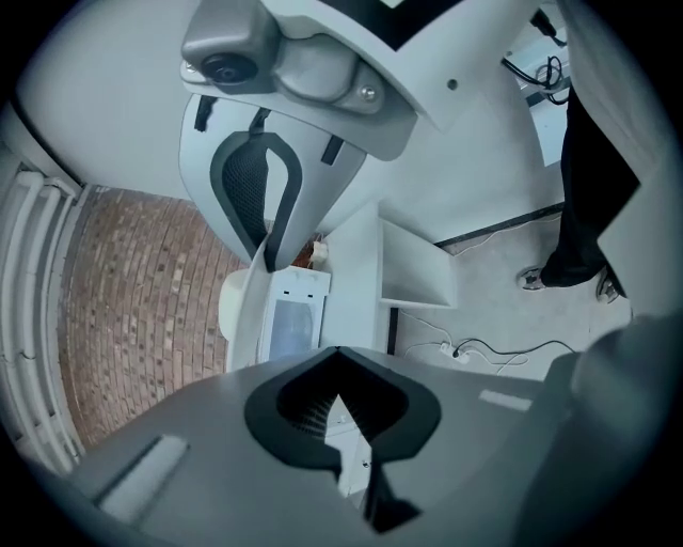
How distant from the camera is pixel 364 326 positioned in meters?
0.444

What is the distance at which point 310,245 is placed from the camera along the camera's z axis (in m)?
0.765

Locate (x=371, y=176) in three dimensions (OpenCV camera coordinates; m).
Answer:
(0.110, -0.351, 0.531)

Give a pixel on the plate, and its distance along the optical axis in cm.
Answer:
(248, 316), 10.9 cm

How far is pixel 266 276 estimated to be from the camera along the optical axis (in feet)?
0.414

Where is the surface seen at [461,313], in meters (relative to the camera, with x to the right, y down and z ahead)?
(0.682, 0.231, 0.779)

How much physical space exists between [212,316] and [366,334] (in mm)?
758

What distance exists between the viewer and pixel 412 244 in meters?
0.720

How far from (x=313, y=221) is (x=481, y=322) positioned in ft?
3.237

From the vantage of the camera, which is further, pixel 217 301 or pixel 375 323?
pixel 217 301

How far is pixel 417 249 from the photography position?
74.5 cm

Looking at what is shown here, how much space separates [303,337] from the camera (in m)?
0.649

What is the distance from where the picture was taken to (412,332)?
3.407 ft

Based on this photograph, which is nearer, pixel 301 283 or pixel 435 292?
pixel 301 283

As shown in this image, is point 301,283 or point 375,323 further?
point 301,283

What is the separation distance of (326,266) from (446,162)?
2.077 ft

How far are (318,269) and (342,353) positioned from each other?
74.4 centimetres

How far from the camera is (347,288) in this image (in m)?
0.568
